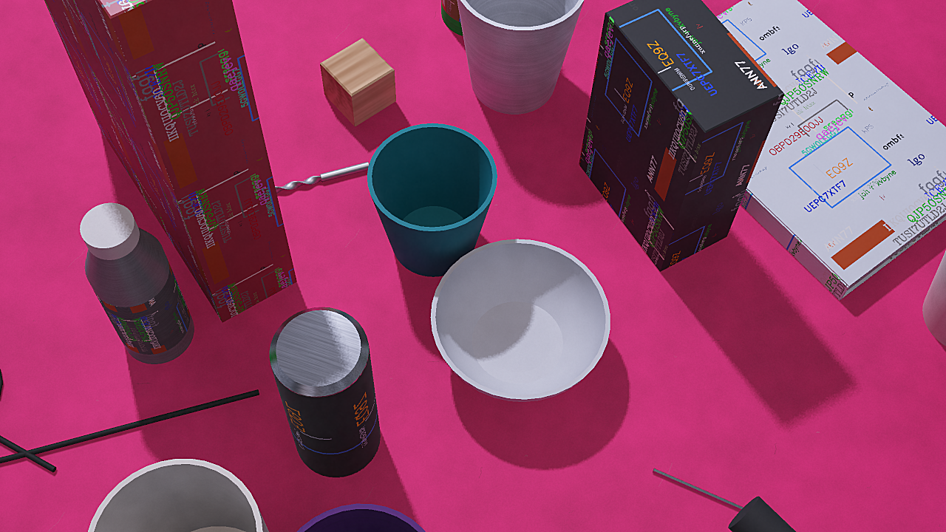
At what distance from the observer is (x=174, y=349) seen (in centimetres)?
75.1

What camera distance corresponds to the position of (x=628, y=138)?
750 millimetres

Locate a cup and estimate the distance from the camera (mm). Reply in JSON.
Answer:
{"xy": [431, 194], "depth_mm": 808}

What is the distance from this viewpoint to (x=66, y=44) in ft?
2.466

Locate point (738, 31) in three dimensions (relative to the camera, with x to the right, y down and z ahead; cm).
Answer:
(20.2, -17.8, 88.3)

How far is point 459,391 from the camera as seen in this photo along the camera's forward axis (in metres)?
0.753

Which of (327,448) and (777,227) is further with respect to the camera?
(777,227)

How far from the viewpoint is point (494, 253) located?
0.764 m

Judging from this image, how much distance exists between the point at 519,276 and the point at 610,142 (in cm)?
10.8

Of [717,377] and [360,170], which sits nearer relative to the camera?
[717,377]

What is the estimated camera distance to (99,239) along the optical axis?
648mm

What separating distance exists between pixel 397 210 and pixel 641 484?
0.246 m

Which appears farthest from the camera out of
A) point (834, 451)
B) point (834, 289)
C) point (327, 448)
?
point (834, 289)

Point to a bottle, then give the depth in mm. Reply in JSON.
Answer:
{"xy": [135, 285], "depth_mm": 675}

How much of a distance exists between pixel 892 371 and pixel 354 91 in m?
0.412

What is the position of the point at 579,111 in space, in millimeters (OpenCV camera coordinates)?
(79, -115, 866)

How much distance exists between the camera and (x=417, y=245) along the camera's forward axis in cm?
74.4

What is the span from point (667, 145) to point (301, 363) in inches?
10.25

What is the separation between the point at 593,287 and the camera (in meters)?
0.750
